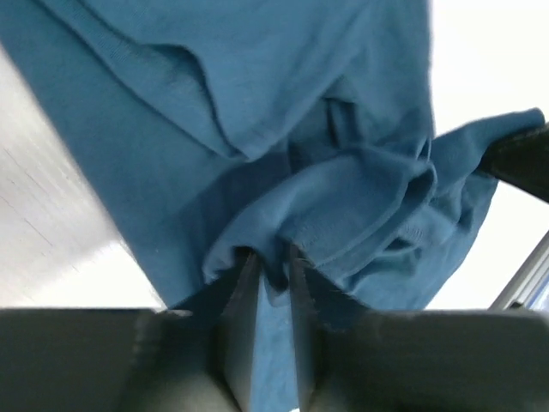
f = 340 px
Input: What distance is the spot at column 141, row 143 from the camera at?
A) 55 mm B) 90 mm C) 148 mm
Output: C)
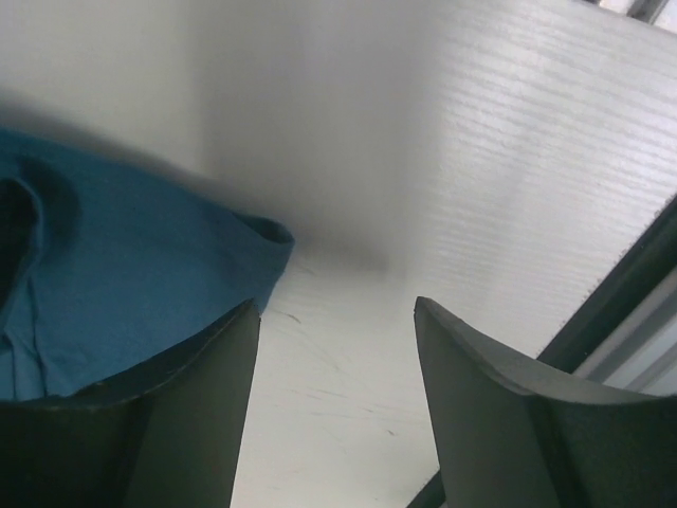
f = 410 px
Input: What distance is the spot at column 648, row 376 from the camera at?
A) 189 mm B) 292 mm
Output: A)
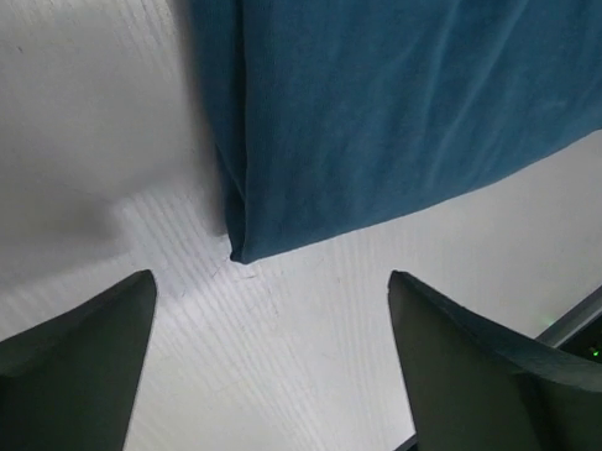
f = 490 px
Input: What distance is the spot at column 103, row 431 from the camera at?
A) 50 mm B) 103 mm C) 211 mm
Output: B)
